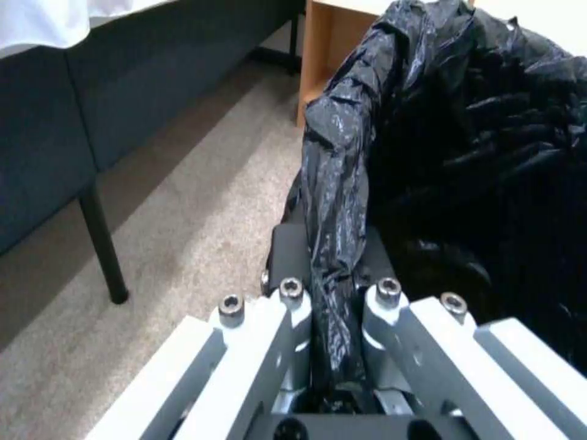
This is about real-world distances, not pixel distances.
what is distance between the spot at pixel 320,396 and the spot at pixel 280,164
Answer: 72.4 cm
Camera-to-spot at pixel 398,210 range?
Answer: 20.2 cm
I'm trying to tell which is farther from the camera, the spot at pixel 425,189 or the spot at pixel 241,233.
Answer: the spot at pixel 241,233
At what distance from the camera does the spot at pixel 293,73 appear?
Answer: 121.2 cm
